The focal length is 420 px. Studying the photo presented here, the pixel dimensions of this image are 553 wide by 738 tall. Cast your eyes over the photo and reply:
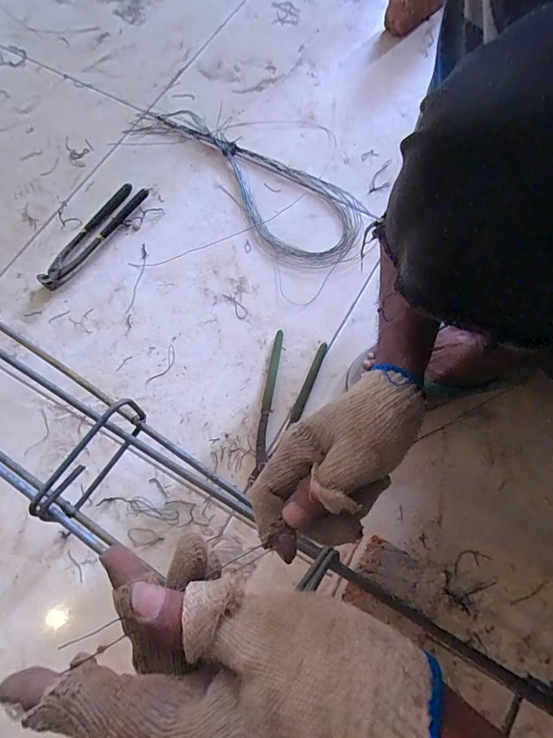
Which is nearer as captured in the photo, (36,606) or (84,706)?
(84,706)

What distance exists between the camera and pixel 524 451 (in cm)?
54.9

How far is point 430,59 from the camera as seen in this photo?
0.780m

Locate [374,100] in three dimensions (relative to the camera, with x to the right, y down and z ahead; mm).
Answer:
(177, -484, 756)

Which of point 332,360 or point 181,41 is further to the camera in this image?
point 181,41

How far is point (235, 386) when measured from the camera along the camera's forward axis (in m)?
0.592

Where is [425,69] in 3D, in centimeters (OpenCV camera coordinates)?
(27.1, -54.8, 76.6)

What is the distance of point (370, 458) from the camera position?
27.6cm

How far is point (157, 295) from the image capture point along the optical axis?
0.639 m

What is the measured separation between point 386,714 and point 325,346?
463 mm

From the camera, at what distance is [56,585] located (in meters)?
0.505

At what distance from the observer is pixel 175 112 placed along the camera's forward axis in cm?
75.5

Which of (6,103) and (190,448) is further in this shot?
(6,103)

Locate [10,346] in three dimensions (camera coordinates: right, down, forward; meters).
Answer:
(-0.384, -0.032, 0.604)

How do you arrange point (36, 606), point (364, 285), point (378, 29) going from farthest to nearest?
point (378, 29) > point (364, 285) > point (36, 606)

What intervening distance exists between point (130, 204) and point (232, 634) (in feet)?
2.179

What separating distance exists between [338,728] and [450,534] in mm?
414

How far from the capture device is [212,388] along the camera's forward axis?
0.591 meters

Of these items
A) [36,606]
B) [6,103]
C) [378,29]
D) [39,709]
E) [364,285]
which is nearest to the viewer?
[39,709]

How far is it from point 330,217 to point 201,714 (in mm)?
651

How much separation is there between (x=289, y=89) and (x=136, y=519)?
0.778m

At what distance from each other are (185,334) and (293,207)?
273 mm

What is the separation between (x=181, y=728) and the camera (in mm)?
161
